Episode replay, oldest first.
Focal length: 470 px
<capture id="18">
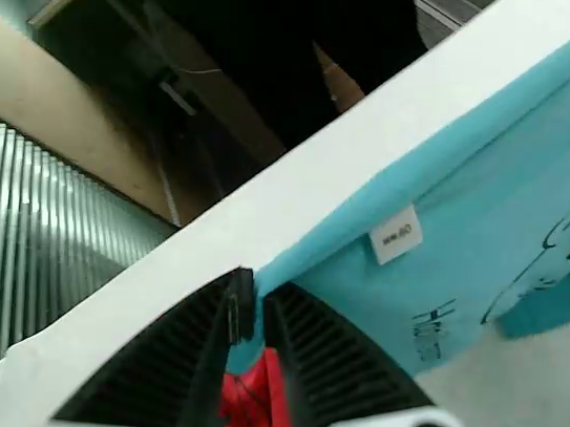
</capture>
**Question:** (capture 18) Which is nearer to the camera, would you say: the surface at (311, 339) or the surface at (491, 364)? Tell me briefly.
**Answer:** The surface at (311, 339) is closer to the camera.

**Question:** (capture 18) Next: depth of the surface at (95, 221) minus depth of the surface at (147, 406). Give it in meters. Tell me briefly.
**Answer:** The surface at (95, 221) sits 1.481 m further back.

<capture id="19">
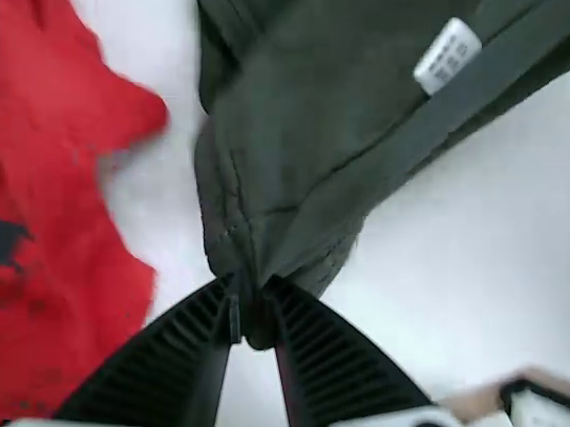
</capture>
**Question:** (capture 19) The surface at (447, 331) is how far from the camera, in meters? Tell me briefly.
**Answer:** That's 0.254 m.

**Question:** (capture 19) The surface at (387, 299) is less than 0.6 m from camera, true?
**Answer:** Yes

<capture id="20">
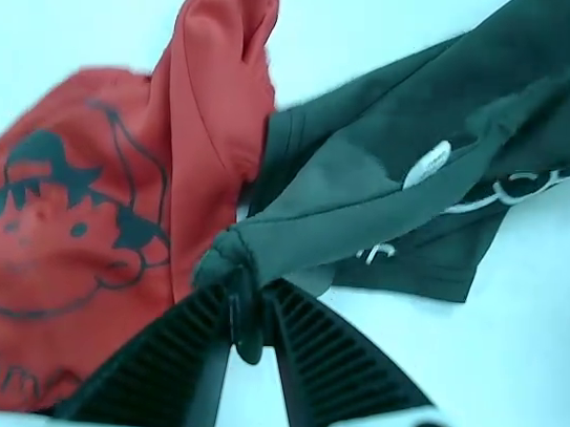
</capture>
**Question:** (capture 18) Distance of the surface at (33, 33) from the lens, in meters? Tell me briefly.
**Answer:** The depth is 2.263 m.

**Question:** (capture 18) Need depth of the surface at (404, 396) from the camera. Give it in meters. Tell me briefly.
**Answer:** It's roughly 0.086 m from the lens.

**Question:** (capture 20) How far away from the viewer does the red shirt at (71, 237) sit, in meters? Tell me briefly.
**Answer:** Approximately 0.249 m.

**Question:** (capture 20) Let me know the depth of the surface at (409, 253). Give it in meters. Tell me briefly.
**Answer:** Roughly 0.239 m from the viewpoint.

